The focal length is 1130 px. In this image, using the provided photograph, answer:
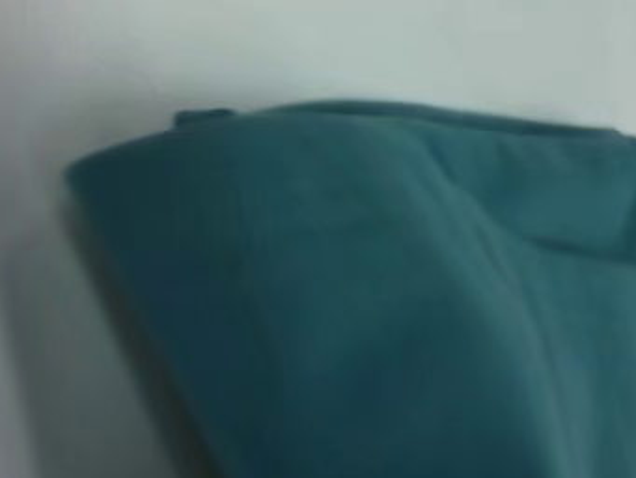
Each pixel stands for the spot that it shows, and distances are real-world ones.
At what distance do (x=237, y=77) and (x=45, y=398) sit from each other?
9.1 cm

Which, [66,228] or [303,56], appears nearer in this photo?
[66,228]

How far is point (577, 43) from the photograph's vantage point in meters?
0.42

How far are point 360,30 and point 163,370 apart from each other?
0.12 metres

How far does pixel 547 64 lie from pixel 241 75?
17.5 cm

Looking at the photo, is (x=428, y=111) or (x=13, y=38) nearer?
(x=13, y=38)

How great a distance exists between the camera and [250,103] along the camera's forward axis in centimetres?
25.1

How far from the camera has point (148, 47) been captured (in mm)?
226

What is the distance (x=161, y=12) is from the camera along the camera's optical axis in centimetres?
23.1

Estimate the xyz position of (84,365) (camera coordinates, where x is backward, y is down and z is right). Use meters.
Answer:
(-0.197, 0.022, -0.041)

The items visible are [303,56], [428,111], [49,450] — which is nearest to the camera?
[49,450]

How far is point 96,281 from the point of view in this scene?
0.666 ft

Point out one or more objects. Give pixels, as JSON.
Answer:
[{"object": "shirt", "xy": [435, 372]}]

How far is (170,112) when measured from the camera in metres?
0.23

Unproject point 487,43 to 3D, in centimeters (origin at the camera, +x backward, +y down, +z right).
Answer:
(-35.9, -6.1, 5.3)

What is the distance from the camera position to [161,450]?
209mm

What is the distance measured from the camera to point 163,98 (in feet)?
0.74
